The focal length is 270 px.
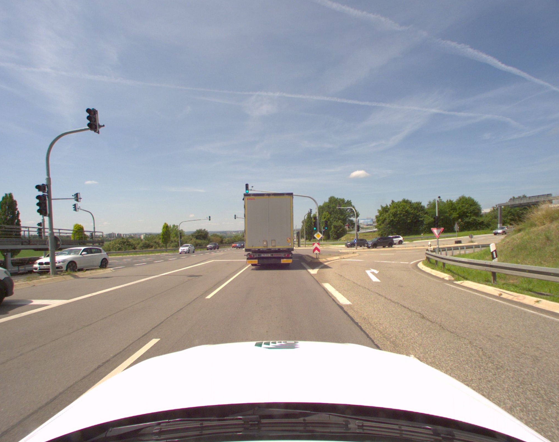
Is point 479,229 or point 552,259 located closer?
point 552,259

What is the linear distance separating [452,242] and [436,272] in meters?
39.0

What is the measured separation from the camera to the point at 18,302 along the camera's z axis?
6.58m

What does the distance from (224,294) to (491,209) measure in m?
86.4

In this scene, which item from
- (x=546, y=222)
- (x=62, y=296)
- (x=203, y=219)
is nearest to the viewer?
(x=62, y=296)

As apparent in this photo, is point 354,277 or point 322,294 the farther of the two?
point 354,277

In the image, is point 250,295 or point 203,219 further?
point 203,219

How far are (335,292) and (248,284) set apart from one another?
316cm

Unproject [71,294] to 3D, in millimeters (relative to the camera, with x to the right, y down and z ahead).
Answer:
(-6142, 2137, 7633)

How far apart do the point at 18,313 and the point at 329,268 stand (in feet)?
40.2

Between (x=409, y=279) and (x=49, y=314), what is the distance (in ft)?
35.9

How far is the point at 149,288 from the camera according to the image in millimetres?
8606

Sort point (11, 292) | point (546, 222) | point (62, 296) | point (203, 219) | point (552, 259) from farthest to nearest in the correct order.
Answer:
point (203, 219) → point (546, 222) → point (552, 259) → point (62, 296) → point (11, 292)

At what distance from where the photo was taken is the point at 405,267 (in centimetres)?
1489

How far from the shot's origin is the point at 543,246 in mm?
11131

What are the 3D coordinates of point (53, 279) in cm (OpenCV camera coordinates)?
(-887, 225, 1015)

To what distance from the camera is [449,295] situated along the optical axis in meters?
7.24

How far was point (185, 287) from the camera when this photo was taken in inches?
340

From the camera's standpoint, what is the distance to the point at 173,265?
17032 mm

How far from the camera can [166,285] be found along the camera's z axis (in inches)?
363

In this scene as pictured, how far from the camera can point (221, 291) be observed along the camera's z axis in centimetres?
783

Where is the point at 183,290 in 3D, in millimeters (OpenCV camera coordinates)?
(-2992, 2143, 8134)

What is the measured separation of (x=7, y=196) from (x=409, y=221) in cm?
7858
